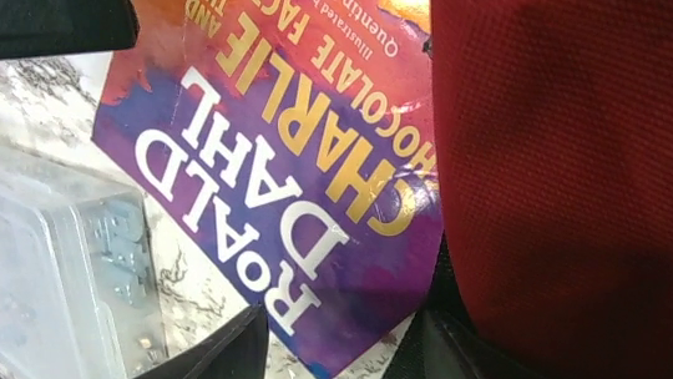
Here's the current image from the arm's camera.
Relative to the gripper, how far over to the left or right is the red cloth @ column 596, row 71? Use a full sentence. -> Centering the tool tip on the red cloth @ column 596, row 71 calls for a sideways translation of 0.040 m right.
